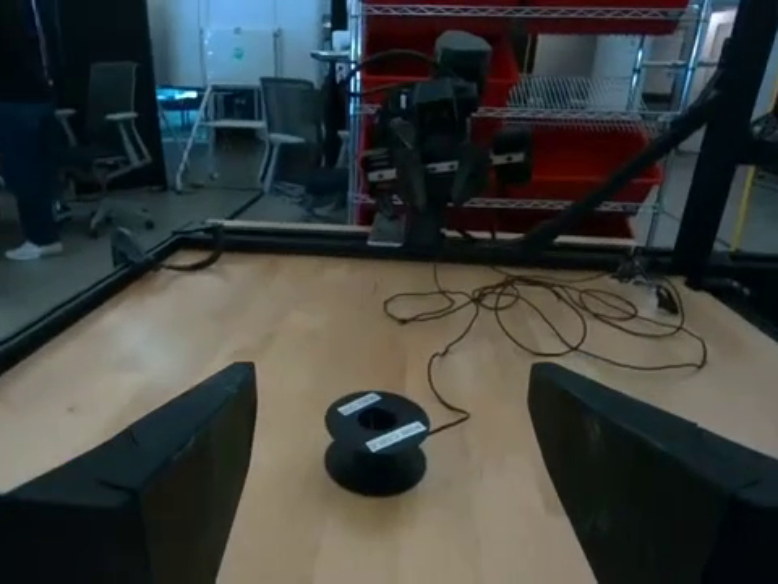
(1) For a two-finger grasp, how wide is the small round black spool near x=376, y=422? Reply in plain English.
Solution: About 2.1 inches across.
(2) Could you estimate how far the small round black spool near x=376, y=422 is from the camera? Reply in plain English.
Solution: The small round black spool near x=376, y=422 sits about 14.1 inches away.
